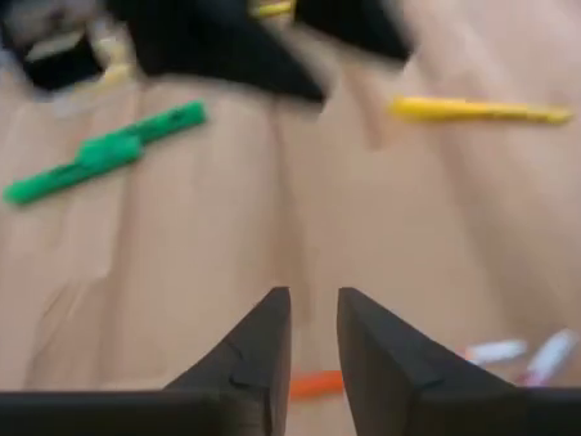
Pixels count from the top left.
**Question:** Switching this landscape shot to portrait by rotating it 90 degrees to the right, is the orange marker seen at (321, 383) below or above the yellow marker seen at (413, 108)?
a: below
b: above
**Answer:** b

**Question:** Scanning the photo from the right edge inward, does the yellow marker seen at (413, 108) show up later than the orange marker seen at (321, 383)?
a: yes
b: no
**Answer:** b

